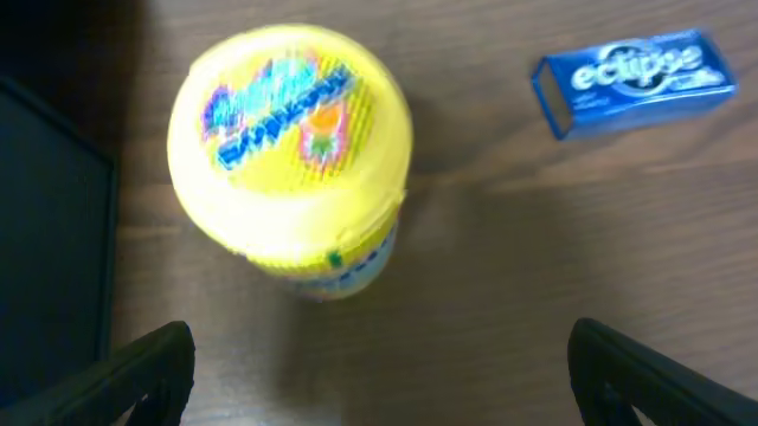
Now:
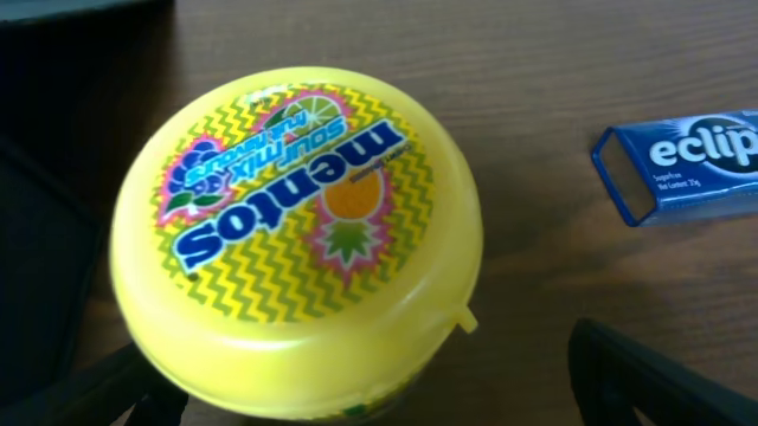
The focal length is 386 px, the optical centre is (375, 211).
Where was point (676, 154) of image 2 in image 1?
[592, 79]
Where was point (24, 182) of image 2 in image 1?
[53, 128]
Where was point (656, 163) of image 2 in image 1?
[575, 88]
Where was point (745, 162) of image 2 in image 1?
[645, 84]
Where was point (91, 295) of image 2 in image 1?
[118, 221]
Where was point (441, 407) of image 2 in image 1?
[405, 283]
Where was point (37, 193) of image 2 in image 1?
[64, 137]
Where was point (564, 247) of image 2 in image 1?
[503, 160]
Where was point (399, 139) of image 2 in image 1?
[355, 82]
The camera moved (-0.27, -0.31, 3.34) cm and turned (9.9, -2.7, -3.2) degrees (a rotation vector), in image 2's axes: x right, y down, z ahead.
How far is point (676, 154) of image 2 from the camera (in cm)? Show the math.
Same point in image 1: (592, 79)
Lens distortion: small
Corrected for the turn = (592, 79) rotated by (-9.9, 2.7, 3.2) degrees = (612, 160)
Shift in x = 612 - 676 = -64 px
Pixels from centre = 612 - 375 = 237 px
Depth = (focal length · move right - pixels from centre · move ahead) / shift = (386 · (-0.27) - 237 · 3.34) / (-64) = (-104.22 - 791.58) / (-64) = -895.8 / (-64) = 14.0 cm
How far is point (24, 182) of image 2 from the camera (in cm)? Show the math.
Same point in image 1: (53, 128)
Lens distortion: small
Corrected for the turn = (53, 128) rotated by (-9.9, 2.7, 3.2) degrees = (93, 181)
Shift in x = 93 - 24 = 69 px
Pixels from centre = 93 - 375 = -282 px
Depth = (focal length · move right - pixels from centre · move ahead) / shift = (386 · (-0.27) - (-282) · 3.34) / 69 = (-104.22 - (-941.88)) / 69 = 837.66 / 69 = 12.1 cm
